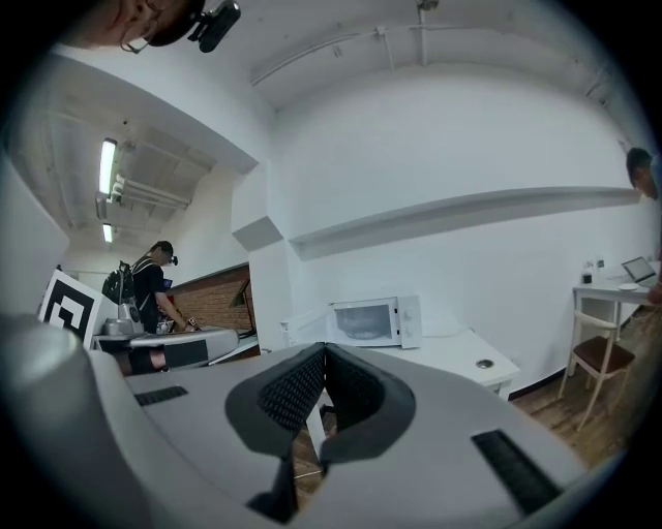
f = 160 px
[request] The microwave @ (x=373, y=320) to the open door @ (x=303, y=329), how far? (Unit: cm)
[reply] My estimate is 42 centimetres.
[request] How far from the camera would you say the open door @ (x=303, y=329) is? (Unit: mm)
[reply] I'd estimate 565 millimetres.
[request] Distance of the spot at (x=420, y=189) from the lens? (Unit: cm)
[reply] About 77 centimetres.
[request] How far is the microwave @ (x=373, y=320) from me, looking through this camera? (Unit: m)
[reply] The camera is 0.80 metres from the microwave @ (x=373, y=320).
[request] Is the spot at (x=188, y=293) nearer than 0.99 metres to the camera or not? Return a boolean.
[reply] False
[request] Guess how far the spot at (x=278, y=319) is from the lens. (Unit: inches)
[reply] It's 42 inches away.
